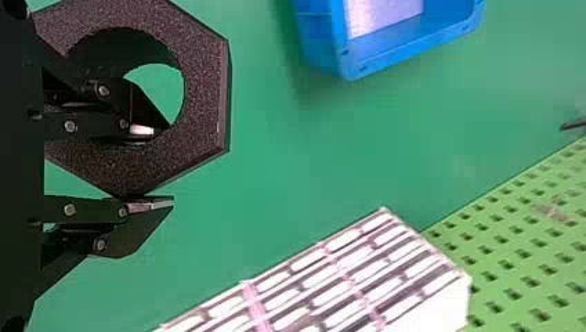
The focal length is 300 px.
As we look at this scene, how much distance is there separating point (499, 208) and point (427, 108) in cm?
38.2

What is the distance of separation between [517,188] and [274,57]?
75.7 cm

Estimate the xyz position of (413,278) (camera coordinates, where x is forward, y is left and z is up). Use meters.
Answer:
(0.497, -0.200, -0.184)

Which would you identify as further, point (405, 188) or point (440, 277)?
point (405, 188)

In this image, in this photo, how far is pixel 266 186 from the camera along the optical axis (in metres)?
0.514

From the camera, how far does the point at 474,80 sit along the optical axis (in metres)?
0.609

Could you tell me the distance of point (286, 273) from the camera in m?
0.571

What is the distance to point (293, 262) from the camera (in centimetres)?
58.9

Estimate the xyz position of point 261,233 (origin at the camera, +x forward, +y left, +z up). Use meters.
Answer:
(0.553, 0.060, -0.119)

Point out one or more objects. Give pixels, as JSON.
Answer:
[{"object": "nut", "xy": [203, 90]}]

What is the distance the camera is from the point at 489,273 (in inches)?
24.72

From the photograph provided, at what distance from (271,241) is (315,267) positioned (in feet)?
0.320

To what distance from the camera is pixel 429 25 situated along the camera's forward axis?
0.423 meters

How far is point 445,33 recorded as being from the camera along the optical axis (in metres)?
0.401

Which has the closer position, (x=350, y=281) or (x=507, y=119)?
(x=350, y=281)

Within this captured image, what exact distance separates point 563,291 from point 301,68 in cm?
64.3

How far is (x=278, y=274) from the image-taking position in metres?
0.575

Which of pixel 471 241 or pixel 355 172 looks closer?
pixel 355 172
